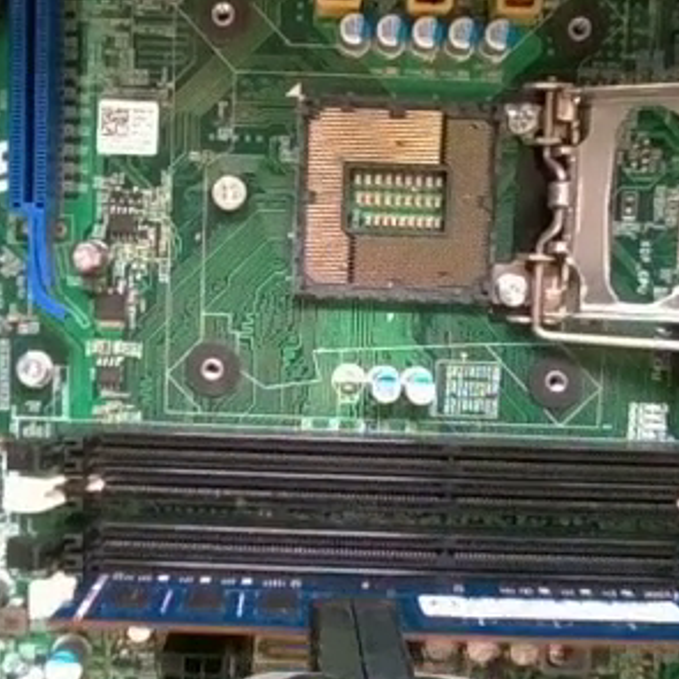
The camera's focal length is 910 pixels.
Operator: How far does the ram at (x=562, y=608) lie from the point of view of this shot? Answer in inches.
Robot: 7.3 in.
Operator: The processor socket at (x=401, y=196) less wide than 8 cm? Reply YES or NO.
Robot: YES.
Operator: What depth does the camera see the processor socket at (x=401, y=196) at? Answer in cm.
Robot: 19.3 cm.
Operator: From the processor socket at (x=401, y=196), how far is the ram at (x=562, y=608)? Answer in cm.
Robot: 9.2 cm.
